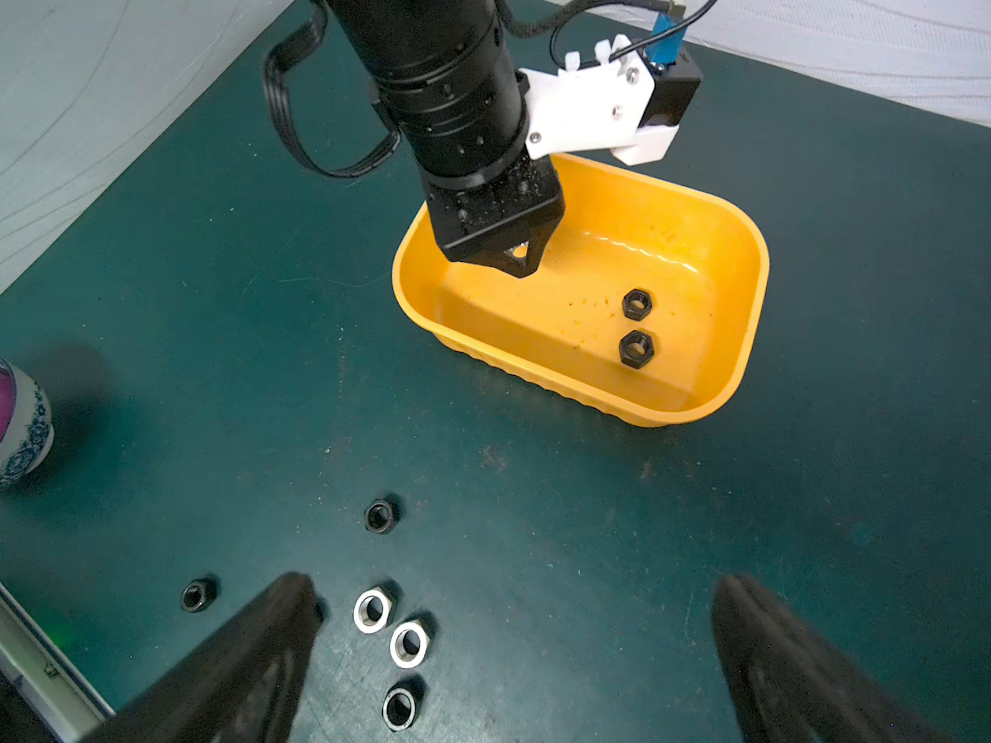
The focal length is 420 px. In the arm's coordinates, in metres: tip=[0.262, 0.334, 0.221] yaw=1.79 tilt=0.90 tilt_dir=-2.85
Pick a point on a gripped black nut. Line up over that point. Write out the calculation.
Gripped black nut: pixel (197, 597)
Where the gripper would land: (532, 581)
Offset right in the image ≈ -0.237 m
Offset up in the image ≈ -0.012 m
Image right, in the arm's axes = (cos(yaw), sin(yaw)) = (cos(1.79), sin(1.79)) = (-0.217, 0.976)
Image up, in the arm's axes = (-sin(yaw), cos(yaw)) = (-0.976, -0.217)
Move = offset right × image right + offset up × image up = -0.237 × (-0.217, 0.976) + (-0.012) × (-0.976, -0.217) = (0.063, -0.229) m
Target = tip + move = (0.262, 0.334) + (0.063, -0.229) = (0.325, 0.105) m
Distance to move = √(0.063² + (-0.229)²) = 0.238 m
Lined up before moving (within 0.02 m)? 0.238 ≥ 0.02, so no
